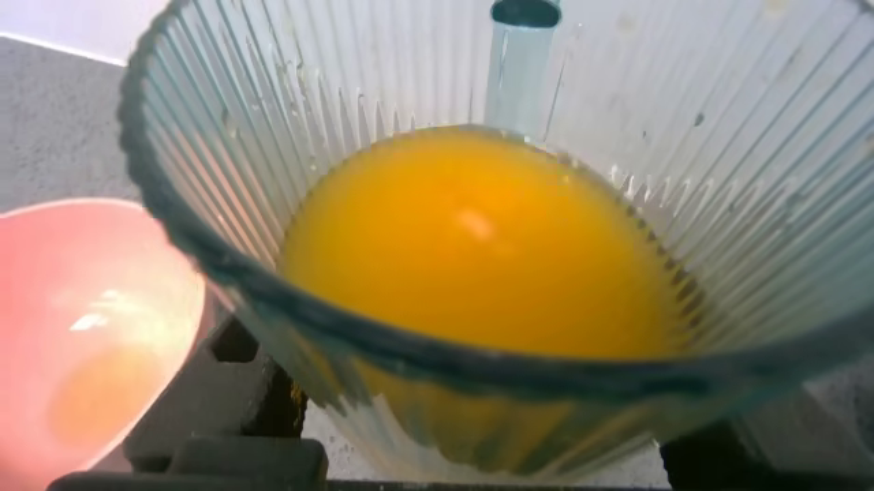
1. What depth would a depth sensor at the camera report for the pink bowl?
24.1cm or so.
